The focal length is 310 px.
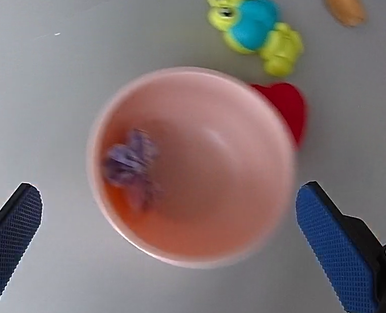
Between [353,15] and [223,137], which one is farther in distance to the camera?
[353,15]

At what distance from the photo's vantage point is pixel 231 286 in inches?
6.27

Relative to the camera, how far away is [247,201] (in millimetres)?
153

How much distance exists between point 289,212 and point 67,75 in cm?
16.1

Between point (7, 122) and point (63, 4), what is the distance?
0.089m

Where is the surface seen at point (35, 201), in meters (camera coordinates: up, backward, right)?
(-0.017, -0.098, -0.053)

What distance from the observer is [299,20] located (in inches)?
9.63

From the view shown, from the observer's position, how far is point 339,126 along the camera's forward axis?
21.0 centimetres

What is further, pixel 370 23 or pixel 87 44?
pixel 370 23

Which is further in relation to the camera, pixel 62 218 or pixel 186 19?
pixel 186 19

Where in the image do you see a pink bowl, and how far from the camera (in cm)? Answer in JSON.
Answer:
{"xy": [218, 149], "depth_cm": 16.7}

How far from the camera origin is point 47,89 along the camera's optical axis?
0.583ft

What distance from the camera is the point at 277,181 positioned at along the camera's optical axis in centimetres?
14.4

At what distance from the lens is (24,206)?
91 millimetres

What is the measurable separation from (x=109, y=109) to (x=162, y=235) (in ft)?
0.195

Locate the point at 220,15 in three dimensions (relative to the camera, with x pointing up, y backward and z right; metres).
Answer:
(0.092, -0.192, 0.019)

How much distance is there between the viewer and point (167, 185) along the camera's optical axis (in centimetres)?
16.0

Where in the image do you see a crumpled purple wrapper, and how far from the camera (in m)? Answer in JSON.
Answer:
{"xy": [134, 162], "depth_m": 0.141}

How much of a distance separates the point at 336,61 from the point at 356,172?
0.097 meters
